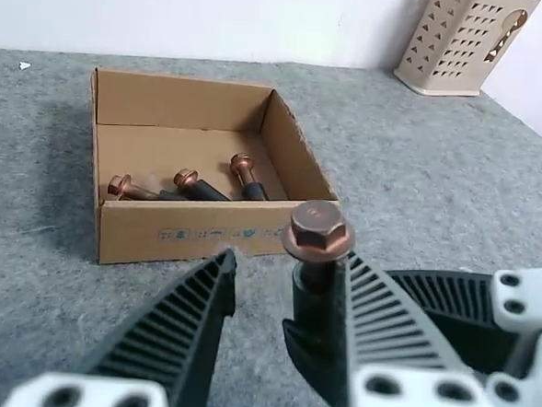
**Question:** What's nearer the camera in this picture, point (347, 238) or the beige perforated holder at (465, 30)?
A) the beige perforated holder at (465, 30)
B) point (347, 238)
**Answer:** B) point (347, 238)

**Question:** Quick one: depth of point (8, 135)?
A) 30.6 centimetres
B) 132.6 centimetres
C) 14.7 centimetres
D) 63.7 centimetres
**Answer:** A) 30.6 centimetres

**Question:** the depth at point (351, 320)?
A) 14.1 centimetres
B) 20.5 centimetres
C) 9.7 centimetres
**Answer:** C) 9.7 centimetres

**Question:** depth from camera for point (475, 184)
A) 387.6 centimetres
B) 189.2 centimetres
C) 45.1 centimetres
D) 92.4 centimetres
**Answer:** C) 45.1 centimetres

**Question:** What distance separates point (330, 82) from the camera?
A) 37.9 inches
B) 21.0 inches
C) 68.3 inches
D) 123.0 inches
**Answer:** B) 21.0 inches

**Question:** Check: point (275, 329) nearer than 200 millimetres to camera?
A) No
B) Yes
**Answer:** A) No

